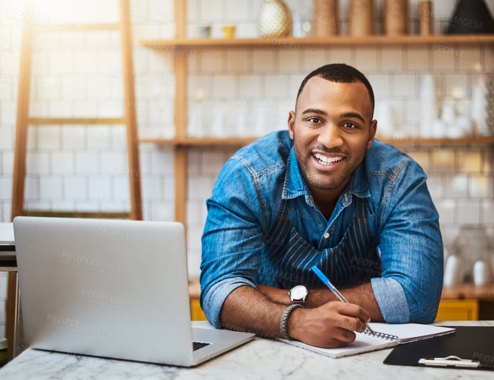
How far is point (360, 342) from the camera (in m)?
1.058
